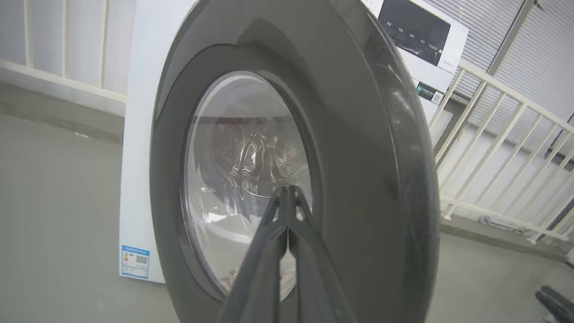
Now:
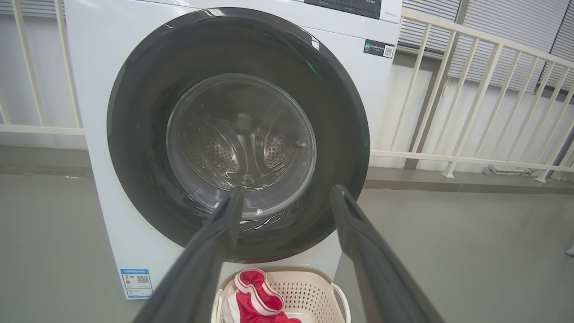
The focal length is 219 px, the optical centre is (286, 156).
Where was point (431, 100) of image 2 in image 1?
[446, 141]
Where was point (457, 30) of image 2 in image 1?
[488, 81]
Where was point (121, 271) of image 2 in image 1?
[122, 247]
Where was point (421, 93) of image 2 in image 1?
[438, 131]
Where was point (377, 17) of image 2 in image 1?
[436, 63]
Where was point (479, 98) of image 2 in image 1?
[493, 150]
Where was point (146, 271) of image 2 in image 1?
[147, 252]
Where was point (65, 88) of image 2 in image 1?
[96, 46]
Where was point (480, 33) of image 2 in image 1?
[508, 89]
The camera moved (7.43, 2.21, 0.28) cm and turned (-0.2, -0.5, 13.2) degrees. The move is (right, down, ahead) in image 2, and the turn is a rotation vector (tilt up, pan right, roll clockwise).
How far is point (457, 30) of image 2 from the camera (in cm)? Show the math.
In image 1: (488, 81)
Lens distortion: too large to triangulate
Depth by eye ≈ 122.7 cm
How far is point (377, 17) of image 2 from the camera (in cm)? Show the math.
In image 1: (436, 63)
Lens distortion: small
Corrected for the turn = (436, 63) rotated by (0.2, 0.5, -13.2) degrees = (414, 29)
Shift in x = 414 − 377 = 37 px
Pixels from centre = 414 − 286 = 128 px
Depth = (focal length × move right − pixels from centre × move ahead) / shift = (219 × 7.43 − 128 × 0.28) / 37 = (1627.17 − 35.84) / 37 = 1591.33 / 37 = 43.0 cm
